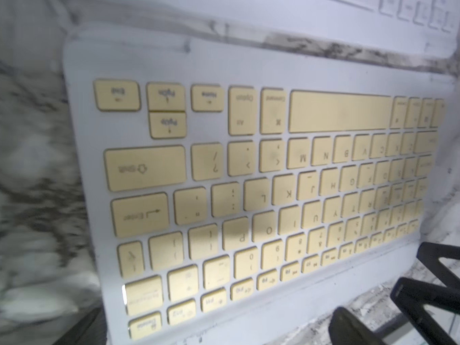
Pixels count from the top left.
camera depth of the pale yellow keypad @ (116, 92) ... 7.6 cm
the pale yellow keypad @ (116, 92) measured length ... 1.4 cm
